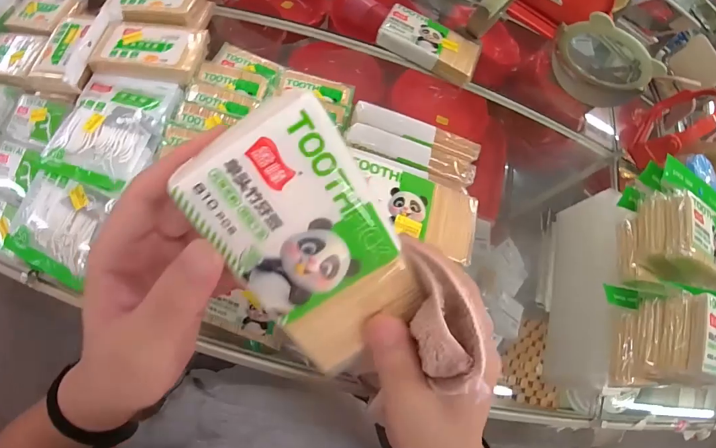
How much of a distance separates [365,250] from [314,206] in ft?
0.104

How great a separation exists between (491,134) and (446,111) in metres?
0.106

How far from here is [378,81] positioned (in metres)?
0.774

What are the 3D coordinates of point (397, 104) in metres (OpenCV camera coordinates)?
(0.077, -0.225, 0.757)

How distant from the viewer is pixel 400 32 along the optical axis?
1.602ft

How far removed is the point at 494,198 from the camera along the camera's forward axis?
31.66 inches

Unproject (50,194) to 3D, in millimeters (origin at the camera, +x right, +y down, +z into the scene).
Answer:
(-305, -33, 330)

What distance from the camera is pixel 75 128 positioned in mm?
348

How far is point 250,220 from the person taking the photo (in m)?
0.157

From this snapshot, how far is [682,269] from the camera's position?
0.294 meters

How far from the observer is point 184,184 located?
0.144m

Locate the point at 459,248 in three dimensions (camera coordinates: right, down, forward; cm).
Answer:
(8.7, 2.1, 34.8)

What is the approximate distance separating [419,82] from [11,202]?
686 mm

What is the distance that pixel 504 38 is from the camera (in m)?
0.862

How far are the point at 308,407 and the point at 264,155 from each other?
0.305 m

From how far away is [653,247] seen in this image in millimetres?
315
